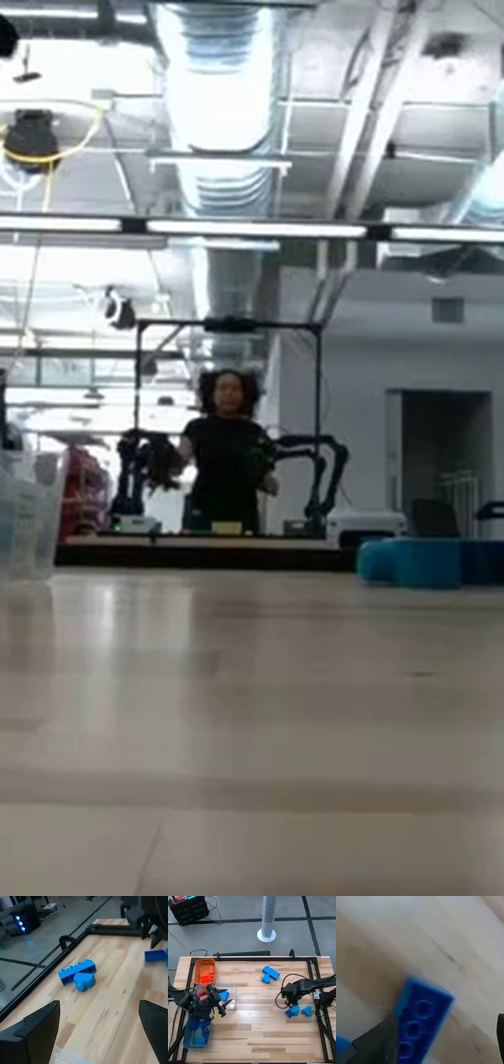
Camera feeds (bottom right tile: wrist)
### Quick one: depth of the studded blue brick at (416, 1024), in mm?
151

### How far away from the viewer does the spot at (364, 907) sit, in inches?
5.8

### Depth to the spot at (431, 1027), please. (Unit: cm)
15.4

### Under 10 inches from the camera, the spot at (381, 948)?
yes

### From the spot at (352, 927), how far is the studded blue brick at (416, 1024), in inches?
3.0

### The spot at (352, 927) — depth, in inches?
5.9

